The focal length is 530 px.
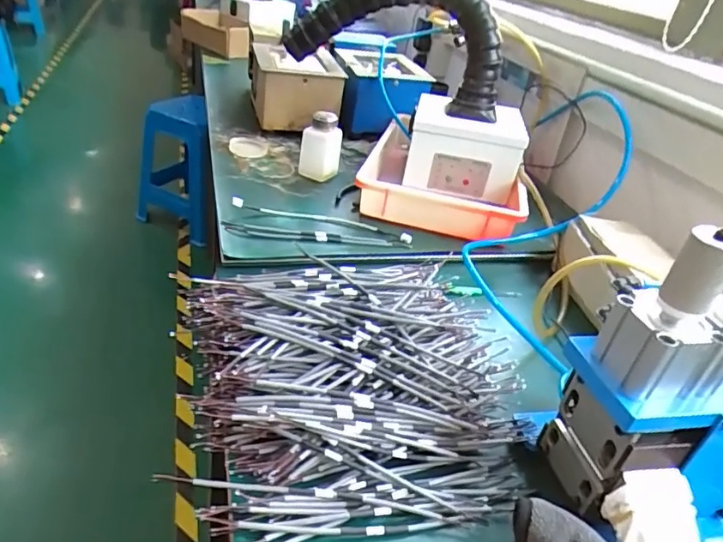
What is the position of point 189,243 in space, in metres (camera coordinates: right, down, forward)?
(-0.652, -0.102, 1.972)

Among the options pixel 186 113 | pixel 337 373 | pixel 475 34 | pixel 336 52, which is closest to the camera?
pixel 337 373

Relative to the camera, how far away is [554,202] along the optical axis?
3.420 feet

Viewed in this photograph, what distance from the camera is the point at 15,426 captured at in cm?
158.4

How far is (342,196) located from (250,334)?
40.4 cm

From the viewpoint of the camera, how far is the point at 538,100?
3.356 feet

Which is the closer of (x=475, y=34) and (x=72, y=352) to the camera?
(x=475, y=34)

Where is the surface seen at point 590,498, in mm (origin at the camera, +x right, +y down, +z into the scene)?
(177, 176, 425)

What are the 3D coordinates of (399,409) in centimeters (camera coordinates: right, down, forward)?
(3.2, 12.0, 46.5)

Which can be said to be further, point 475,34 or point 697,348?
point 475,34

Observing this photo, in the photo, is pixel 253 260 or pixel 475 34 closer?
pixel 253 260

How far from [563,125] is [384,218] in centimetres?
39.2

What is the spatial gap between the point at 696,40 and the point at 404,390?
70.2 centimetres

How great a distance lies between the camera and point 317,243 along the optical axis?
0.707 m

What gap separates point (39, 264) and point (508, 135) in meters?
2.150

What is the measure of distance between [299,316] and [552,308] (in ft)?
1.240

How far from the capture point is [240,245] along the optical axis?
2.259 feet

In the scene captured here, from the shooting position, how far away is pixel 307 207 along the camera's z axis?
0.803 meters

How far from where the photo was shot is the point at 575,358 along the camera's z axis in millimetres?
427

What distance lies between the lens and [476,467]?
475 mm

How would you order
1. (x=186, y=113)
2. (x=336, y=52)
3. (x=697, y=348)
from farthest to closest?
(x=186, y=113) → (x=336, y=52) → (x=697, y=348)

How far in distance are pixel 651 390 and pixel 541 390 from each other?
0.247 metres

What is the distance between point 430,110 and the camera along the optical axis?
2.887 ft
